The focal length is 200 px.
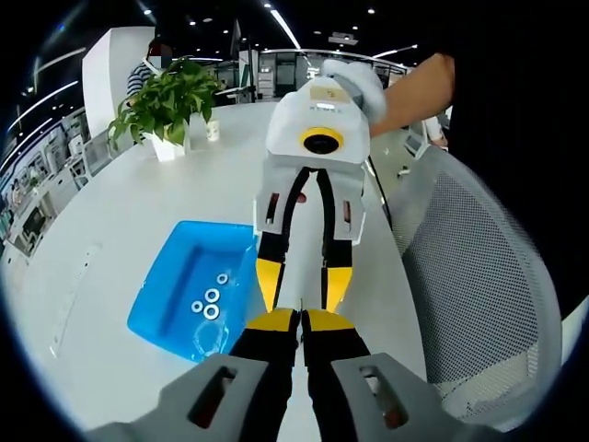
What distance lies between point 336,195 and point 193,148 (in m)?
0.656

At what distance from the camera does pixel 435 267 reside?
0.227 m

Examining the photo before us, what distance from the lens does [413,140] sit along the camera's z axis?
169.4cm

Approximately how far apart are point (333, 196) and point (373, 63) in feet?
21.230

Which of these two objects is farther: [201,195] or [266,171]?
[201,195]

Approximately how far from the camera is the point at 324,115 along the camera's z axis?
10.0cm

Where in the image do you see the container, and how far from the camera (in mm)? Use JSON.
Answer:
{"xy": [174, 295], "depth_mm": 204}

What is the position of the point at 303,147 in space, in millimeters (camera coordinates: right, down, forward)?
(3, -50, 125)

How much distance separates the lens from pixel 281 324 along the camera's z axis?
0.291 feet

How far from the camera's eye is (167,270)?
204 millimetres

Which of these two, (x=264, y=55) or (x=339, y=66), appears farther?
(x=264, y=55)

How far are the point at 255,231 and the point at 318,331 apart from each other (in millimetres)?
100

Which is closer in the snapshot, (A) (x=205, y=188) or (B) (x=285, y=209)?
(B) (x=285, y=209)

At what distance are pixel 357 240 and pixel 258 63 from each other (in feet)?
20.874

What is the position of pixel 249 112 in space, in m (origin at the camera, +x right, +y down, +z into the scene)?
(-0.308, -0.692, 1.071)

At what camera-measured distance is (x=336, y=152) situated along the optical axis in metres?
0.128

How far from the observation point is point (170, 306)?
0.192 meters

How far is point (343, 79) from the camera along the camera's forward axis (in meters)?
0.108
